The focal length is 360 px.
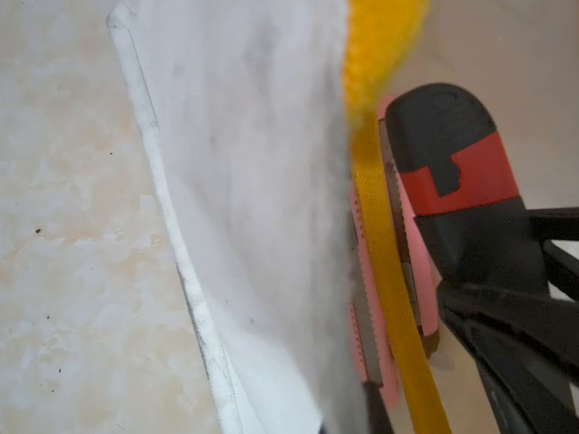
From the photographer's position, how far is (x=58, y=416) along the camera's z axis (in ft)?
1.038

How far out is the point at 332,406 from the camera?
0.085 meters

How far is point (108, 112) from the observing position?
0.311 meters

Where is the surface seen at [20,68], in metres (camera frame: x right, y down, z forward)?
(-0.208, -0.112, 0.328)

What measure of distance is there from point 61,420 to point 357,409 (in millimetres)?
313

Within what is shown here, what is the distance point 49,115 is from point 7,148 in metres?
0.041

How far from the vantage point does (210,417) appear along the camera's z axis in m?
0.290

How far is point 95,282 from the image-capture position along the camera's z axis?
0.311 metres

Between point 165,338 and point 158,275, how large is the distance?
1.74 inches

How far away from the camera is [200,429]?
0.291 meters

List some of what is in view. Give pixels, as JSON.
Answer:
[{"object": "open pouch", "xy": [238, 110]}]

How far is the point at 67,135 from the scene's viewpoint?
1.044 feet

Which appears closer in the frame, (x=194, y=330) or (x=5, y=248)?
(x=194, y=330)

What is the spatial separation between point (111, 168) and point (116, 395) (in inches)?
6.33

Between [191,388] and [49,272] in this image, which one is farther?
[49,272]

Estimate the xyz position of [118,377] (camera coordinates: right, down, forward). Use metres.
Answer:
(-0.123, 0.112, 0.306)

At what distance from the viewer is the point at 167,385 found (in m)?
0.297
